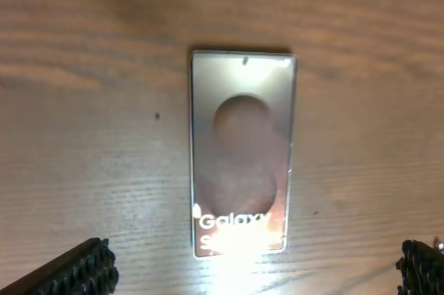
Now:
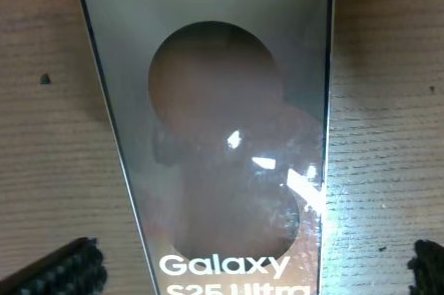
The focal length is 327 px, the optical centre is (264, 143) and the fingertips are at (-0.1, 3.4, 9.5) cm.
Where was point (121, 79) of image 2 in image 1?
[200, 118]
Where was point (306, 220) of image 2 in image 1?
[280, 191]
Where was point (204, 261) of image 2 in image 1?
[225, 218]
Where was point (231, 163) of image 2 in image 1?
[246, 160]
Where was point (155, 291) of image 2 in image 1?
[193, 241]
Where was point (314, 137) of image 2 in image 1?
[285, 148]
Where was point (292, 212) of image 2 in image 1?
[273, 187]
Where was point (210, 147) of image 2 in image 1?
[237, 151]
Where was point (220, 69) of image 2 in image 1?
[246, 115]
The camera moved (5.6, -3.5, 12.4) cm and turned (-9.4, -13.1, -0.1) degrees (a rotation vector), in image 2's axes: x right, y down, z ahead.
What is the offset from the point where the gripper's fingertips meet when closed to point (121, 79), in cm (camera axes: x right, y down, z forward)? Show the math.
In image 1: (200, 118)
Lens distortion: small
With the camera's turn undone = (200, 118) rotated by (9.4, 13.1, 0.1) degrees = (275, 64)
Disparity in x = 275 - 121 = 154 px
Pixels from centre = 275 - 264 = 11 px
Depth = (focal length * move right - pixels from centre * move ahead) / disparity = (327 * 5.6 - 11 * 12.4) / 154 = (1831.2 - 136.4) / 154 = 1694.8 / 154 = 11.0 cm
Right of the camera = (x - centre x) * depth / focal length = (121 - 264) * 11.0 / 327 = -4.8 cm
Down from the camera = (y - centre y) * depth / focal length = (79 - 143) * 11.0 / 327 = -2.2 cm
Offset = (right, down, depth) - fingertips = (-4.8, -2.2, 11.0) - (-0.1, 3.4, 9.5) = (-4.7, -5.6, 1.5) cm
Between the fingers? no
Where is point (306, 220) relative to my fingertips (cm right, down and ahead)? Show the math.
In image 1: (280, 191)
Lens distortion: small
With the camera's turn undone = (280, 191) rotated by (9.4, 13.1, 0.1) degrees = (357, 138)
Disparity in y = 138 - 220 = -82 px
Pixels from centre = 138 - 143 = -5 px
Depth = (focal length * move down - pixels from centre * move ahead) / disparity = (327 * (-3.5) - (-5) * 12.4) / (-82) = (-1144.5 - (-62)) / (-82) = -1082.5 / (-82) = 13.2 cm
Right of the camera = (x - centre x) * depth / focal length = (306 - 264) * 13.2 / 327 = 1.7 cm
Down from the camera = (y - centre y) * depth / focal length = (220 - 143) * 13.2 / 327 = 3.1 cm
Offset = (right, down, depth) - fingertips = (1.7, 3.1, 13.2) - (-0.1, 3.4, 9.5) = (1.8, -0.3, 3.7) cm
Between the fingers? no
